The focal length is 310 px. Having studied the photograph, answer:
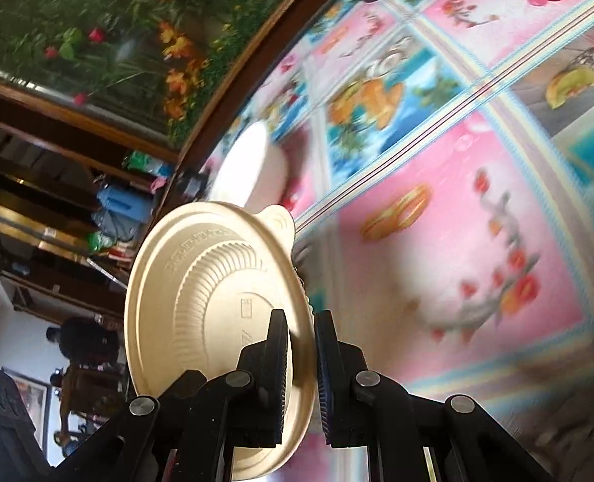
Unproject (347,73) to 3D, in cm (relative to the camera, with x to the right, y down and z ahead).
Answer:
(5.3, -17.6, 29.0)

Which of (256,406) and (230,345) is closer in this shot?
(256,406)

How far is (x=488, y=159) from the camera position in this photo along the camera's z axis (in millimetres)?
135

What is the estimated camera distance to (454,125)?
0.159 meters

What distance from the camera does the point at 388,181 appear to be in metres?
0.194

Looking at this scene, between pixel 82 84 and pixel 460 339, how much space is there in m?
1.706

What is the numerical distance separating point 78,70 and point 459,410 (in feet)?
5.549

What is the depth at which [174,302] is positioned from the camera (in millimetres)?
192

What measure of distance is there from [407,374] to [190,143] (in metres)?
1.490

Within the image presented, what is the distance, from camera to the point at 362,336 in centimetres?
17.1

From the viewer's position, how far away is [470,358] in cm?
11.4

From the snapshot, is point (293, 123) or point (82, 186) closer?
point (293, 123)

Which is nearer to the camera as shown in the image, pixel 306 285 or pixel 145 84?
pixel 306 285

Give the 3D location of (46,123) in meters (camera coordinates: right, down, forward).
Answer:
(-1.412, -0.670, 1.231)

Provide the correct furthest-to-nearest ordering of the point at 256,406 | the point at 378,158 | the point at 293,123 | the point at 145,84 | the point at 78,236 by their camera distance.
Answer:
the point at 78,236
the point at 145,84
the point at 293,123
the point at 378,158
the point at 256,406

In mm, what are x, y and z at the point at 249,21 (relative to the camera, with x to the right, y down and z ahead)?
(-190, -883, 1008)

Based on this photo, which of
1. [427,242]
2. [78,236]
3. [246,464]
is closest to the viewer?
[246,464]

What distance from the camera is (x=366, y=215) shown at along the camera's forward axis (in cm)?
20.1

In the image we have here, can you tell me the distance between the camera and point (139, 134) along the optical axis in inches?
54.27

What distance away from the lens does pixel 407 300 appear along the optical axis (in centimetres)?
15.4

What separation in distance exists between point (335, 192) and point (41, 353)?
17.914ft

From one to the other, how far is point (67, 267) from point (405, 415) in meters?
4.313

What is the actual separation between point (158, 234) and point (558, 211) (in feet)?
0.690
